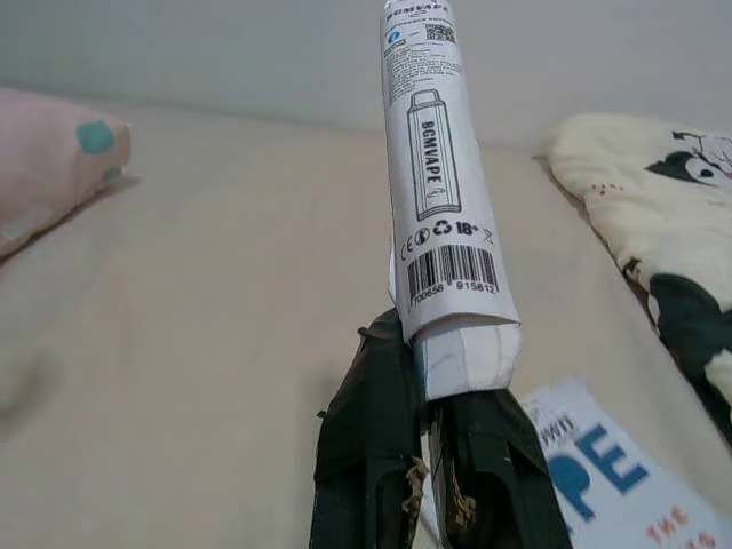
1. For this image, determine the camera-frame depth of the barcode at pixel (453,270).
8.2 centimeters.
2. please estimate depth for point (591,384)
36.9 centimeters.
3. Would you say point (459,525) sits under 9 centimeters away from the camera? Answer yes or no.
Yes.
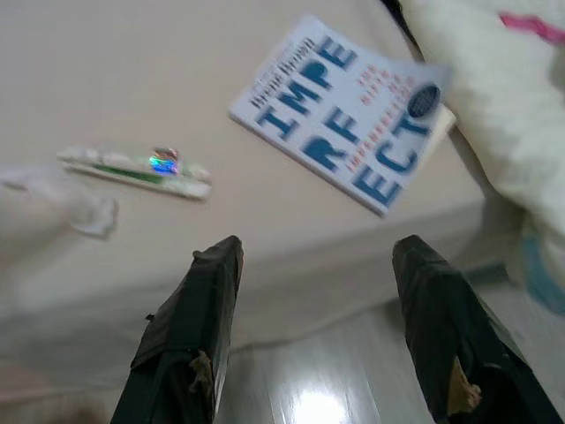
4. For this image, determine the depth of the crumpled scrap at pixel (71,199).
32.6 centimeters.
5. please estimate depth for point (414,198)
34.3 centimeters.
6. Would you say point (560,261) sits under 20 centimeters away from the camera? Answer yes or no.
No.
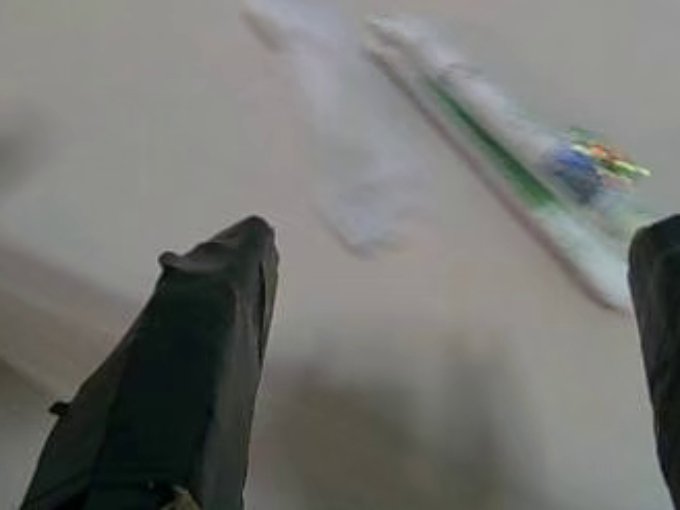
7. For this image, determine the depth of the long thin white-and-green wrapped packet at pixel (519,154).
30.5 centimeters.
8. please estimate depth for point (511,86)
31.7 centimeters.
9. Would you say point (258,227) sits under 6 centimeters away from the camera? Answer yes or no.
No.
